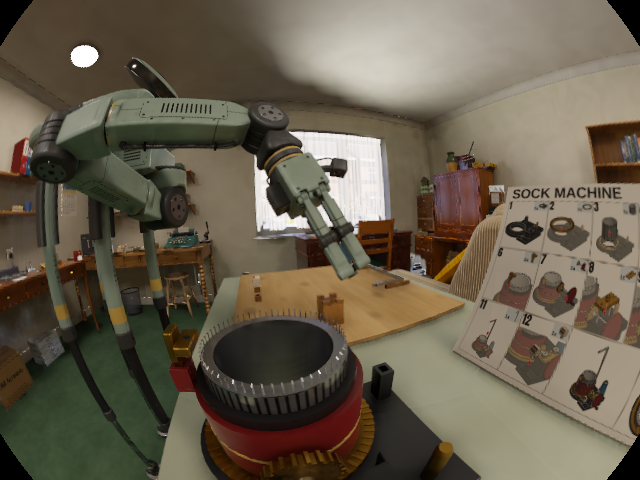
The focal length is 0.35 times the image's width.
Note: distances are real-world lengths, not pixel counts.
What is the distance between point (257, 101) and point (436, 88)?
2.242m

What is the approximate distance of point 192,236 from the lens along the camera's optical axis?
211.5cm

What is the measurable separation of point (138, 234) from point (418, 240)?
3.904m

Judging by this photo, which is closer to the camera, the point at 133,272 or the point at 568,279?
the point at 568,279

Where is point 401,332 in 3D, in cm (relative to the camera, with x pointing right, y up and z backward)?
(15.2, -17.3, -37.7)

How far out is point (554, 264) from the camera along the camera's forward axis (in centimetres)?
18.4

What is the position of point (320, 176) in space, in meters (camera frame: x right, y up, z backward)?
(0.001, 0.079, -0.274)

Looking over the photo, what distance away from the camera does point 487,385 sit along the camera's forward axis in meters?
0.192

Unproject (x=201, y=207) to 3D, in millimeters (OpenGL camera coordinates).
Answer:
(-1423, 390, -2432)

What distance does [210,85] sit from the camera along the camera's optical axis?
185.8 cm

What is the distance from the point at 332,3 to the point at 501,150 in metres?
2.470

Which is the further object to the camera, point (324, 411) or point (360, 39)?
point (360, 39)

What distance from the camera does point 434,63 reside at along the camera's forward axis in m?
1.566

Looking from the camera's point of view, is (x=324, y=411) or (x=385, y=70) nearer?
(x=324, y=411)

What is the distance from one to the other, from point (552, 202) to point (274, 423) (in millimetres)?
427

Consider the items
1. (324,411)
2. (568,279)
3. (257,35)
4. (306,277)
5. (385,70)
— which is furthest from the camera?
(385,70)

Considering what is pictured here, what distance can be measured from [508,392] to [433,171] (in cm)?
375.7

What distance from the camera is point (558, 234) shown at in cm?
18.9

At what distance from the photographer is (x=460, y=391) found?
0.199m

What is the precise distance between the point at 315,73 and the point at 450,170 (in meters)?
2.051

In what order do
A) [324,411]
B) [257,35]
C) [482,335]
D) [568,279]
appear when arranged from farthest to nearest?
[257,35], [482,335], [568,279], [324,411]

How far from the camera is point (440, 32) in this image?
1.101m

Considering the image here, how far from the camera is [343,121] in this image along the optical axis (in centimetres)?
285.2
